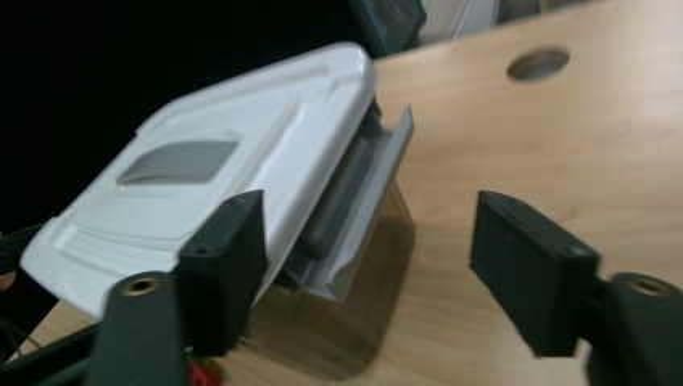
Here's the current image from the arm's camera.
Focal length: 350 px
Euclidean the surface at (x=554, y=161)–the surface at (x=649, y=151)	4.9 centimeters
the surface at (x=554, y=161) depth value	23.6 centimeters
dist the surface at (x=300, y=44) to the surface at (x=464, y=61)	122.8 centimeters
more distant: the surface at (x=464, y=61) or the surface at (x=629, y=111)	the surface at (x=464, y=61)
